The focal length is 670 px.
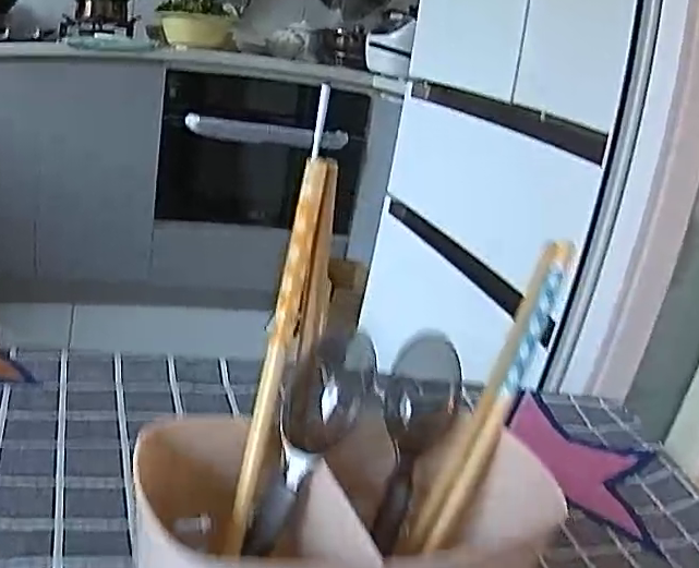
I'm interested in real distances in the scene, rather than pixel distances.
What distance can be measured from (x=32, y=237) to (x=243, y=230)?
62.1cm

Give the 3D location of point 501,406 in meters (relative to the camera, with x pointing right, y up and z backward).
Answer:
(0.065, -0.048, -0.278)

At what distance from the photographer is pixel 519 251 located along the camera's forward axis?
3.527ft

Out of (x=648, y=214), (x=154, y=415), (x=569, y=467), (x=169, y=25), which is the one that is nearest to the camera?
(x=154, y=415)

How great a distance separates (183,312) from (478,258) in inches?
43.20

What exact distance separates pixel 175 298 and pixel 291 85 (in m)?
0.735

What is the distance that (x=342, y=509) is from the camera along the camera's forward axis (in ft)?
0.715

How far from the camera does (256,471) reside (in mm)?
237

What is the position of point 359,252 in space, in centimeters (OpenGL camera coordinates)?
(3.3, 10.0, -212.8)

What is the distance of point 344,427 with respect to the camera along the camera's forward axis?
243 millimetres

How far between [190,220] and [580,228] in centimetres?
128.6

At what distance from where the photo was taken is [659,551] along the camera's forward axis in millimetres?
450

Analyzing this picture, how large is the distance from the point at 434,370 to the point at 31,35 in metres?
2.190

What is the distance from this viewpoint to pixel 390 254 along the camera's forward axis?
1.542 m

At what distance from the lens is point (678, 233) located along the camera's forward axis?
0.623 meters

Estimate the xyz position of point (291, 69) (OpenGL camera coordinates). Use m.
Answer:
(-0.133, 0.614, -1.852)

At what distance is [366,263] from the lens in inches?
83.94

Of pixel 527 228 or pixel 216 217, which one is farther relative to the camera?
pixel 216 217

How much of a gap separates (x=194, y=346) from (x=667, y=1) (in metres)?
1.518

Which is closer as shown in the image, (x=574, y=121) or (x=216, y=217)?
(x=574, y=121)

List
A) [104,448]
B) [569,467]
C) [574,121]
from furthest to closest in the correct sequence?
[574,121] > [569,467] > [104,448]

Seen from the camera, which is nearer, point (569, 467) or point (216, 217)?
point (569, 467)

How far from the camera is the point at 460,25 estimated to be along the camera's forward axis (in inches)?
50.33
